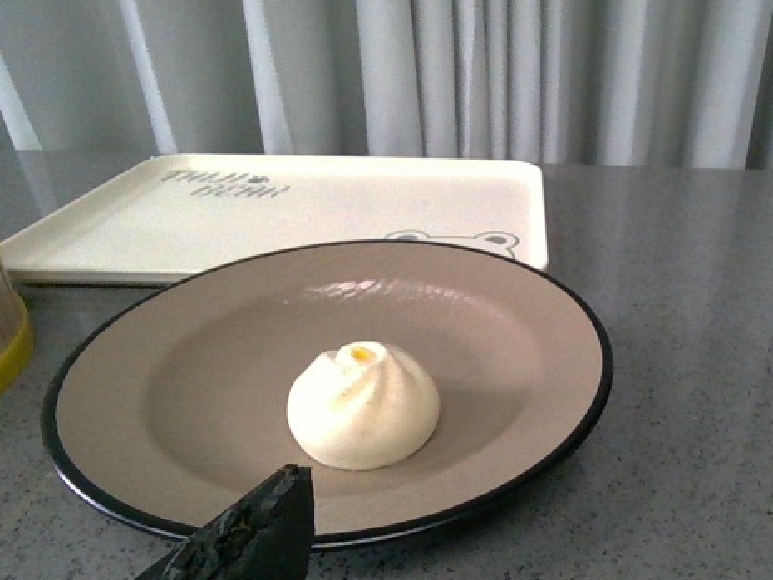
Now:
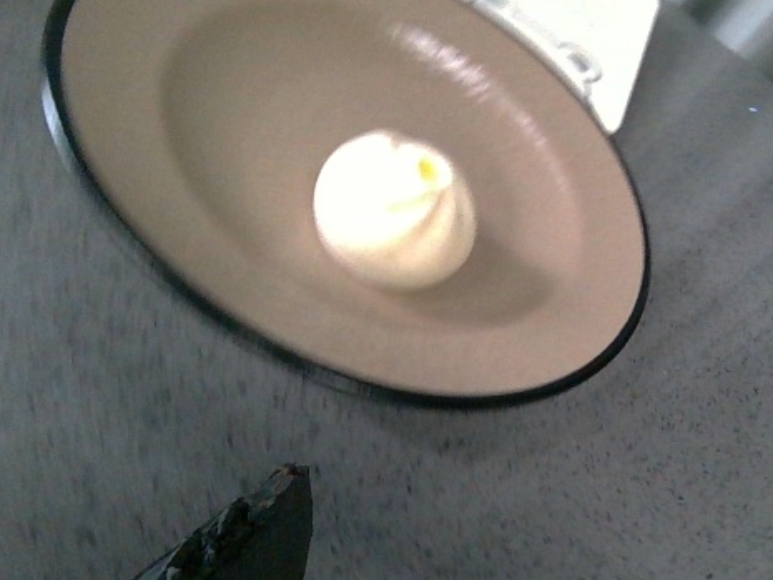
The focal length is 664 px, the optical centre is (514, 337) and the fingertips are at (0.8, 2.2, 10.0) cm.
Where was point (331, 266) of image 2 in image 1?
[331, 472]
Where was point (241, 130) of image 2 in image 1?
[221, 416]
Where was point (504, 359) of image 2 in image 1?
[499, 462]
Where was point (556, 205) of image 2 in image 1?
[506, 335]
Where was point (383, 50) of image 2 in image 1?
[315, 309]
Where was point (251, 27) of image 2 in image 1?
[206, 342]
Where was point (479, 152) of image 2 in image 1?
[428, 333]
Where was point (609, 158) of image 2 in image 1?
[532, 279]
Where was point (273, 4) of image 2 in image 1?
[215, 321]
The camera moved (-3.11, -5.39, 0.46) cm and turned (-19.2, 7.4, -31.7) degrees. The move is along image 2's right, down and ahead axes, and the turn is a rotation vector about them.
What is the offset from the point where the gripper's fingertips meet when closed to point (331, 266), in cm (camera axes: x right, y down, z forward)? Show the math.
Same point in image 1: (331, 472)
Lens distortion: small
Without the rotation = (331, 472) rotated by (19.2, -7.4, 31.7) degrees = (250, 111)
Shift in y = 111 - 266 = -155 px
Pixels from centre = 111 - 337 = -226 px
Depth = (focal length * move down - pixels from centre * move ahead) / shift = (664 * (-5.39) - (-226) * 0.46) / (-155) = (-3578.96 - (-103.96)) / (-155) = -3475 / (-155) = 22.4 cm
Right of the camera = (x - centre x) * depth / focal length = (331 - 514) * 22.4 / 664 = -6.2 cm
Down from the camera = (y - centre y) * depth / focal length = (266 - 337) * 22.4 / 664 = -2.4 cm
Offset = (right, down, depth) - fingertips = (-6.2, -2.4, 22.4) - (0.8, 2.2, 10.0) = (-7.0, -4.6, 12.4) cm
Between the fingers? no
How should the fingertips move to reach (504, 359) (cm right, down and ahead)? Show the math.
Same point in image 1: (499, 462)
Lens distortion: small
Without the rotation = (499, 462) rotated by (19.2, -7.4, 31.7) degrees = (413, 198)
Shift in y = 198 - 359 = -161 px
Pixels from centre = 198 - 337 = -139 px
Depth = (focal length * move down - pixels from centre * move ahead) / shift = (664 * (-5.39) - (-139) * 0.46) / (-161) = (-3578.96 - (-63.94)) / (-161) = -3515.02 / (-161) = 21.8 cm
Right of the camera = (x - centre x) * depth / focal length = (504 - 514) * 21.8 / 664 = -0.3 cm
Down from the camera = (y - centre y) * depth / focal length = (359 - 337) * 21.8 / 664 = 0.7 cm
Offset = (right, down, depth) - fingertips = (-0.3, 0.7, 21.8) - (0.8, 2.2, 10.0) = (-1.1, -1.5, 11.8) cm
Between the fingers? no
